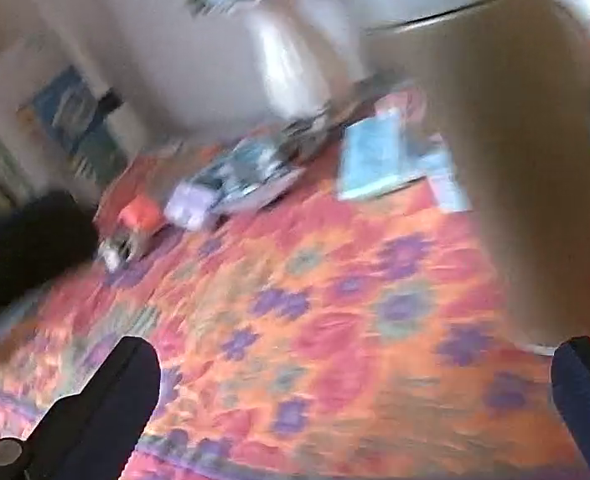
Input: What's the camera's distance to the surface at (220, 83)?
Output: 74.2cm
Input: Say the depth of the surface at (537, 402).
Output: 20.7cm
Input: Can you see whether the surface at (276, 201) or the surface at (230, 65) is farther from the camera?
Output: the surface at (230, 65)
